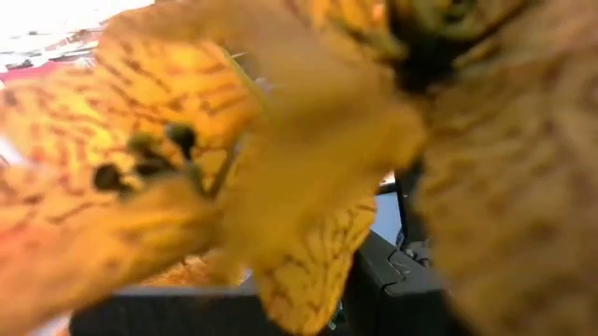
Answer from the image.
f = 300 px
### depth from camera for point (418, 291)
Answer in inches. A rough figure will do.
Approximately 2in.

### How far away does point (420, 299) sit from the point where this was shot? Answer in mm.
The depth is 45mm.

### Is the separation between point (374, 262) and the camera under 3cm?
No.

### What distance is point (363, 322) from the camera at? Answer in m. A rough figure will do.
Its depth is about 0.07m.

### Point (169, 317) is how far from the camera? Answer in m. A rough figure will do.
I'd estimate 0.04m.

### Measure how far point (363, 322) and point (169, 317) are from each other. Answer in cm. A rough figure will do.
I'd say 5cm.

